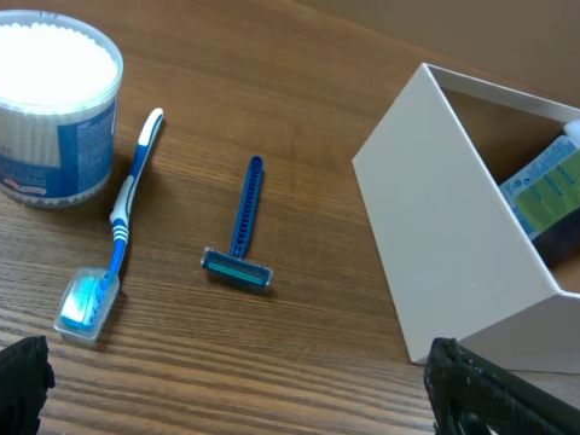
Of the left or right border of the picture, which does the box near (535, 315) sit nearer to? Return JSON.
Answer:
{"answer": "right"}
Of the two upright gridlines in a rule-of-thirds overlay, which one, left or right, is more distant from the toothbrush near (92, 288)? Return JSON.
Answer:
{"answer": "right"}
